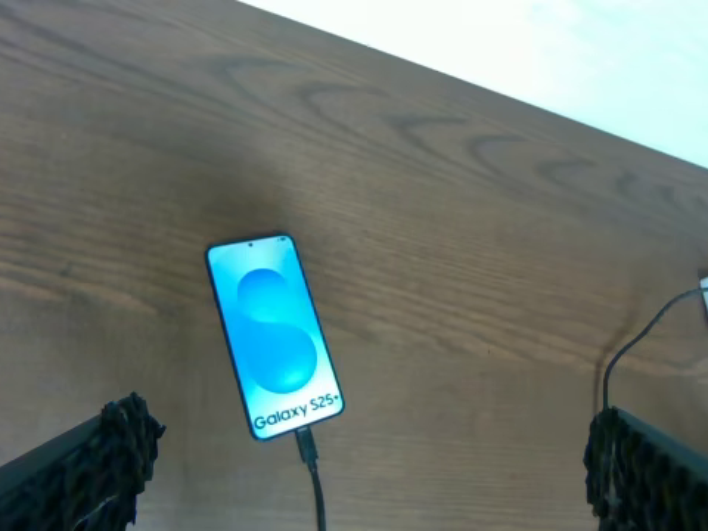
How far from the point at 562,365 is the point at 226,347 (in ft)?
1.093

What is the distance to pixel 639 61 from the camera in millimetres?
558

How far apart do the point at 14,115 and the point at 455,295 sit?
40.1 centimetres

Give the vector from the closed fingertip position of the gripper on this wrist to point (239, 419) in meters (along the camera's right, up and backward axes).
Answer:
(-0.086, -0.079, -0.260)

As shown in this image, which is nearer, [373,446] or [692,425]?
[373,446]

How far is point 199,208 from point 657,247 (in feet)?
1.862

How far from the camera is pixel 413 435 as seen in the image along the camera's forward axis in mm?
398

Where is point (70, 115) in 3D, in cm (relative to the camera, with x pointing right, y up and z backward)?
(-23.1, 12.2, -39.5)

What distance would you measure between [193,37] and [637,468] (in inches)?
19.97

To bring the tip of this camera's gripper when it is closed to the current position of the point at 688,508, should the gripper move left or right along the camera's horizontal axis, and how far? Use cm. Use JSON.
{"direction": "right", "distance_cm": 4.8}

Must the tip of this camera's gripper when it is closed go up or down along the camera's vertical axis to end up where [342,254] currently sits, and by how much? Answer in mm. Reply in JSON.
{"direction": "up", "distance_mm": 44}

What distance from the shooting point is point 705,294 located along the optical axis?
0.605m

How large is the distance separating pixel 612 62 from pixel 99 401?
2.077 feet

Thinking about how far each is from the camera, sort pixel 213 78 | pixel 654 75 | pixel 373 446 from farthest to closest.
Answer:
pixel 654 75
pixel 213 78
pixel 373 446

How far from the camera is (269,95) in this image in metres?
0.475

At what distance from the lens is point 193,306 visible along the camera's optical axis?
0.374 m

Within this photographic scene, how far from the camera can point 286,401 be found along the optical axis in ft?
1.189

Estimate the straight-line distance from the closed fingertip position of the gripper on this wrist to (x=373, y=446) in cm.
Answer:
30.9

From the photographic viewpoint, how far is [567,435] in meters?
0.452

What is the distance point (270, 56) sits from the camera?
49.4 cm

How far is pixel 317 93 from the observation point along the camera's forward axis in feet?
1.635

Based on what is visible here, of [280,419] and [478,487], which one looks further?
[478,487]

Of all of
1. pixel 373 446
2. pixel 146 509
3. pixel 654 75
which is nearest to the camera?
pixel 146 509

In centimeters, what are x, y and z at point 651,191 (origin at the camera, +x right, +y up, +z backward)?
(41.9, 10.5, -65.6)

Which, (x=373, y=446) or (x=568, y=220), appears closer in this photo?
(x=373, y=446)

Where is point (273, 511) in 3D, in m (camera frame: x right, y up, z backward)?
(-0.057, -0.174, -0.340)
